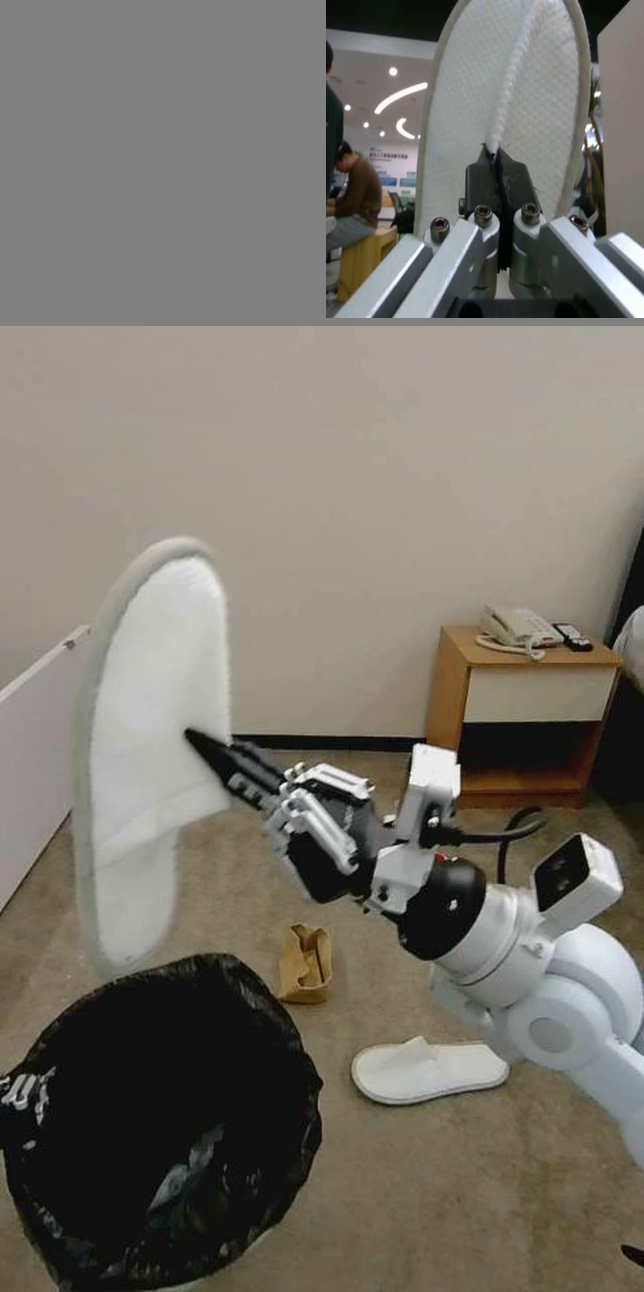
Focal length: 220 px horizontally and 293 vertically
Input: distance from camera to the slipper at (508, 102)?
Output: 0.15 m
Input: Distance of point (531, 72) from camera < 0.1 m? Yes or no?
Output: no
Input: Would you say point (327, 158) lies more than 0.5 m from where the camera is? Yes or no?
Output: yes
